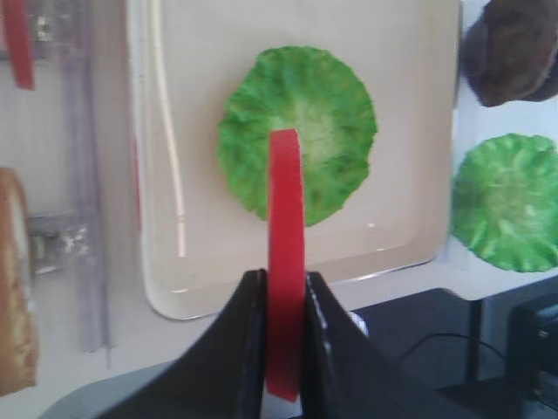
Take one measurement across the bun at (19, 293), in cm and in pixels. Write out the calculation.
Actual size ≈ 8.8 cm
Edges: (19, 182), (19, 389)
Apparent size = 389 - 182 = 207 px
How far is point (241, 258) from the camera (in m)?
0.300
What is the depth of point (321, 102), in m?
0.292
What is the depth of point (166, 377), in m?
0.069
